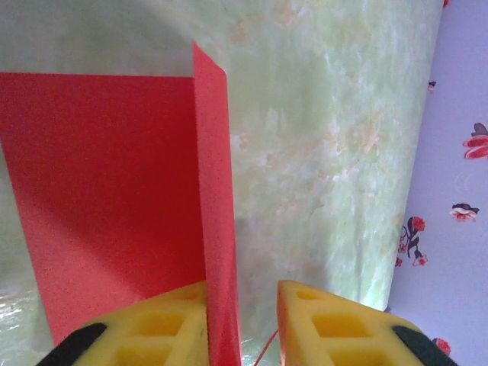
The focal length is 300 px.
Prompt: Hey, is the red paper seen at (104,163) within 3 centimeters of your fingertips right now?
Response: No.

